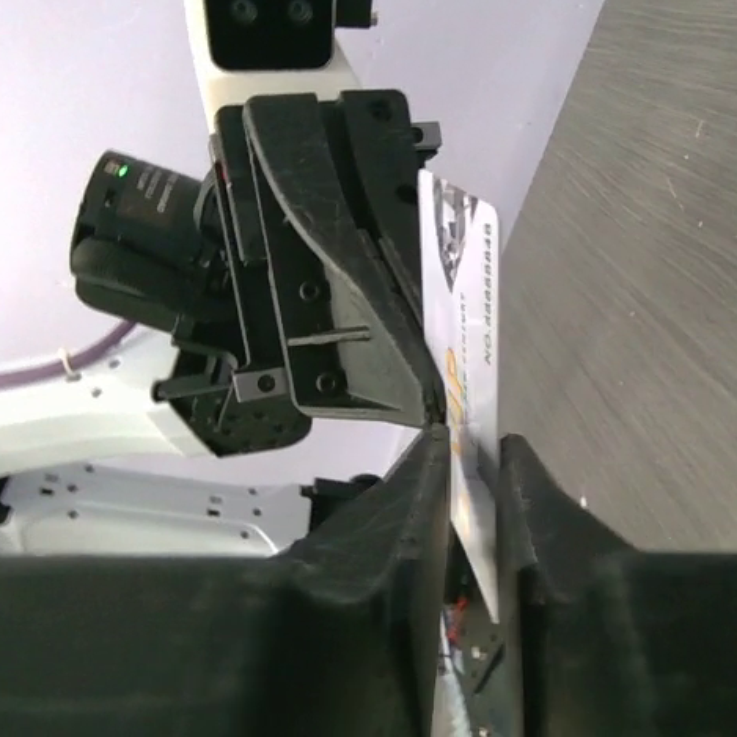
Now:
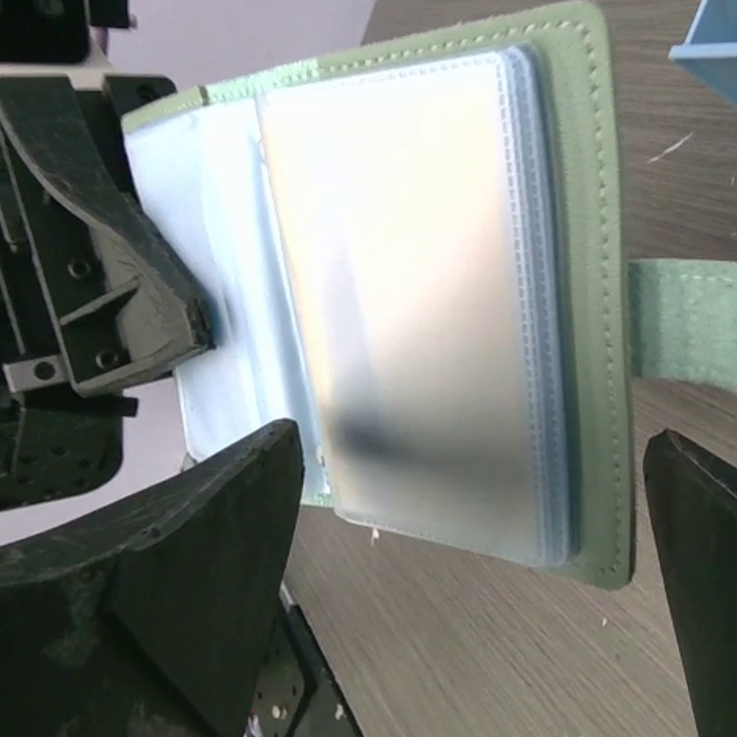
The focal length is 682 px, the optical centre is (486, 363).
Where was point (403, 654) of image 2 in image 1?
hidden
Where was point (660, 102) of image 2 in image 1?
out of view
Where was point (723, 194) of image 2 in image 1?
out of view
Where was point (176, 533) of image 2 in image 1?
on the gripper
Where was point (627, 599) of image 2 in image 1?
out of view
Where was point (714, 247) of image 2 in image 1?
out of view
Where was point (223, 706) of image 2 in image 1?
on the gripper
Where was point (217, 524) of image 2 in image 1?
on the gripper
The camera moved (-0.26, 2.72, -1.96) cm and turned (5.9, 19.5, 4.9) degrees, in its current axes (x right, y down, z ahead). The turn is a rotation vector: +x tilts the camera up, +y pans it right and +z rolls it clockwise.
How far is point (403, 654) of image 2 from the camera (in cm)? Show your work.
In image 1: hidden, so can't triangulate
Estimated depth ~ 39.7 cm
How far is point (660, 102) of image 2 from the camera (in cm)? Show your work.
In image 1: out of view, so can't triangulate
Estimated depth ~ 32.6 cm
